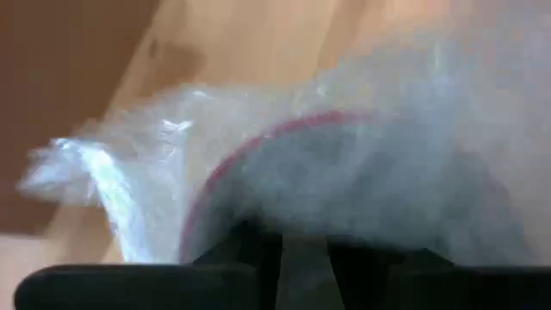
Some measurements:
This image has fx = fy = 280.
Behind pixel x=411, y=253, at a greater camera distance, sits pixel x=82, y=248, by 0.099 m.
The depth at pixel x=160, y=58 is 0.210 m.
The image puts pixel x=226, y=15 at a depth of 0.226 m.
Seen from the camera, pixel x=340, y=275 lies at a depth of 0.083 m.
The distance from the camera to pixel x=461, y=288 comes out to 0.037 m.
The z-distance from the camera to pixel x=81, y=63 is 0.171 m.
